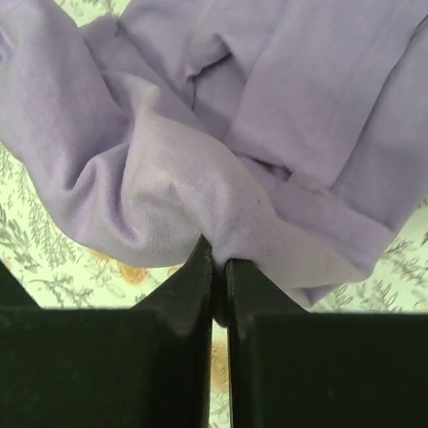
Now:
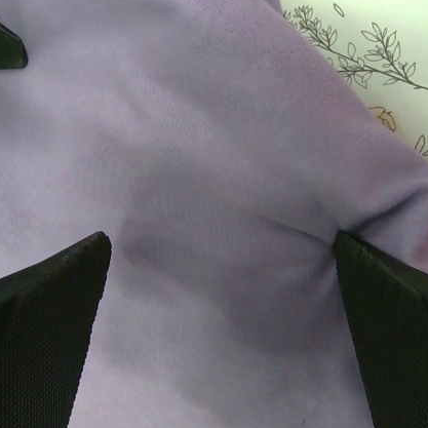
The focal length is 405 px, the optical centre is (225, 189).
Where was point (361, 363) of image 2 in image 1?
on the gripper
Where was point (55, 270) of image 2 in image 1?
on the gripper
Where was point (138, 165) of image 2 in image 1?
out of view
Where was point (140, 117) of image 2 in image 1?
out of view
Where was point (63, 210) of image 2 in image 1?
out of view
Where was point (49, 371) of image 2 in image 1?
on the gripper
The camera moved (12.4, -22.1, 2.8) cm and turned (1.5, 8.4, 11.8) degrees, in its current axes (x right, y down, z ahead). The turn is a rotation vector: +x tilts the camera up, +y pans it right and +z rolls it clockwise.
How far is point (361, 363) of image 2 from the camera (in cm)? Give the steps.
In image 1: it moves with the camera, so can't triangulate
Estimated depth ~ 11.9 cm
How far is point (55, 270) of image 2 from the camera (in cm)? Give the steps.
In image 1: it moves with the camera, so can't triangulate
Estimated depth ~ 10.3 cm
